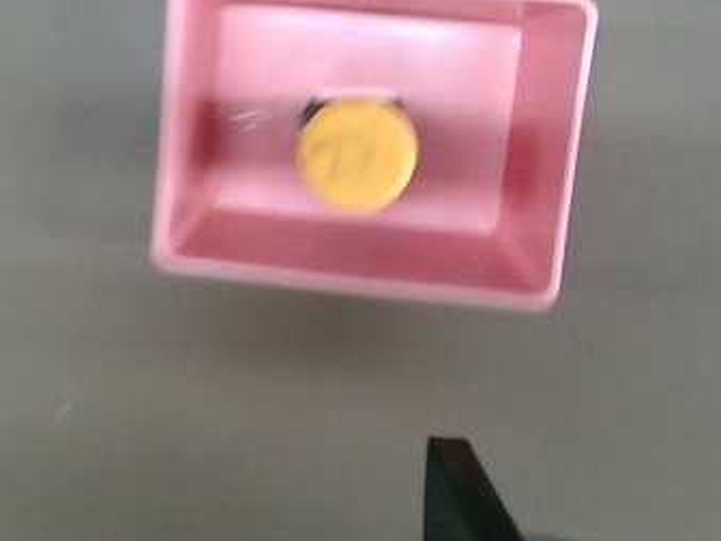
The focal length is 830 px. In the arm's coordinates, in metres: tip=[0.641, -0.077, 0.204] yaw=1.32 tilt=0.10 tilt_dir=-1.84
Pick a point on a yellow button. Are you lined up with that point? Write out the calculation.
Yellow button: at (359, 142)
Going straight down, the gripper lands at: (250, 275)
Error right in the image ≈ 0.038 m
Error up in the image ≈ 0.050 m
Image right, in the arm's axes = (cos(yaw), sin(yaw)) = (cos(1.32), sin(1.32)) = (0.248, 0.969)
Image up, in the arm's axes = (-sin(yaw), cos(yaw)) = (-0.969, 0.248)
Move = error right × image right + error up × image up = 0.038 × (0.248, 0.969) + 0.050 × (-0.969, 0.248) = (-0.039, 0.049) m
New position = tip + move = (0.641, -0.077) + (-0.039, 0.049) = (0.602, -0.028) m
Distance to move = √((-0.039)² + 0.049²) = 0.063 m
Lined up (within 0.02 m)? 0.063 ≥ 0.02, so no
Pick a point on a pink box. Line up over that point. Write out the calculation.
Pink box: at (488, 65)
Going straight down, the gripper lands at: (250, 275)
Error right in the image ≈ 0.094 m
Error up in the image ≈ 0.075 m
Image right, in the arm's axes = (cos(yaw), sin(yaw)) = (cos(1.32), sin(1.32)) = (0.248, 0.969)
Image up, in the arm's axes = (-sin(yaw), cos(yaw)) = (-0.969, 0.248)
Move = error right × image right + error up × image up = 0.094 × (0.248, 0.969) + 0.075 × (-0.969, 0.248) = (-0.049, 0.110) m
New position = tip + move = (0.641, -0.077) + (-0.049, 0.110) = (0.592, 0.033) m
Distance to move = √((-0.049)² + 0.110²) = 0.120 m
Lined up to begin with (within 0.02 m)? 0.120 ≥ 0.02, so no
